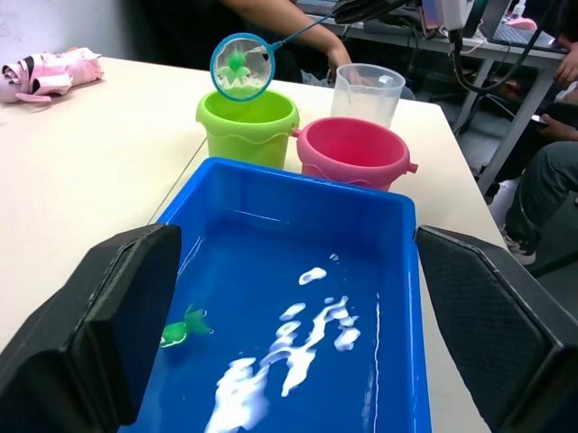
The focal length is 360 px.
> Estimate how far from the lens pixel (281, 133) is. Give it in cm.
approx. 37.5 cm
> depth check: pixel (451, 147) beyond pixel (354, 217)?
yes
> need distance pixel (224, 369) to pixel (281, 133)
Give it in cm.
approx. 23.8 cm
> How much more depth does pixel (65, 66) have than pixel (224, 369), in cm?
approx. 34.7 cm
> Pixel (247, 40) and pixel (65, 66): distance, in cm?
approx. 40.6 cm
